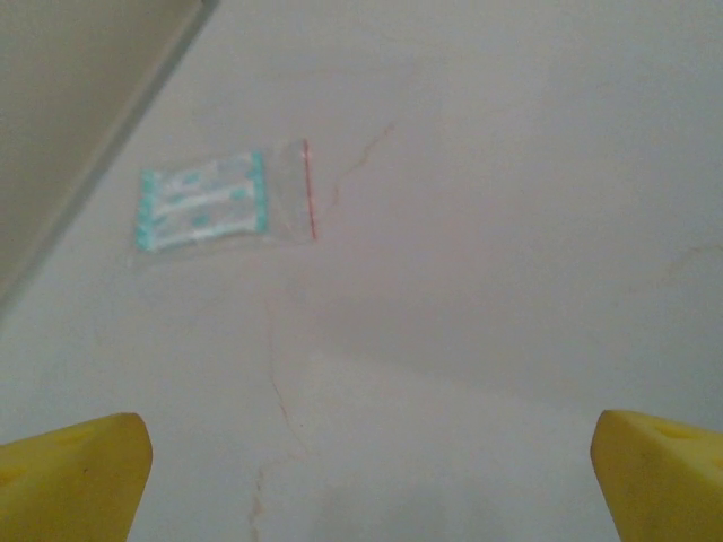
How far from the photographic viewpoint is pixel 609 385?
0.224m

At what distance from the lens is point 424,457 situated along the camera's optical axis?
216 mm

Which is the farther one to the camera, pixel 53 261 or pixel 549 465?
pixel 53 261

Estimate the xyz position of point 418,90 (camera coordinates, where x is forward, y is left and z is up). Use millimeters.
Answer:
(343, -44, 139)

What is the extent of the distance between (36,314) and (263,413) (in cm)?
16.8

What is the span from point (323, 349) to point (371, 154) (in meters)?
0.146

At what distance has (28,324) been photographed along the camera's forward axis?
276 mm

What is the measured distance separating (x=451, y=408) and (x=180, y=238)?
20.1 centimetres

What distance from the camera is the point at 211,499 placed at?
21.7cm

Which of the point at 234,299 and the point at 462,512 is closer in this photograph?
the point at 462,512

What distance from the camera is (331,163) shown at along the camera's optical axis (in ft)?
1.035

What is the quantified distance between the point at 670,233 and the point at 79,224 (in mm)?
387

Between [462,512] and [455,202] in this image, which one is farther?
[455,202]

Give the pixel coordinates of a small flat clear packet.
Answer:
(219, 203)

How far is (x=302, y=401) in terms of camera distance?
236mm

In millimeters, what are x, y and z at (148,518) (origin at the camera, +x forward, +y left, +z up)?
(215, 105, -122)

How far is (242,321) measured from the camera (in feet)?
0.859

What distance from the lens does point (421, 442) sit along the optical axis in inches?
8.66
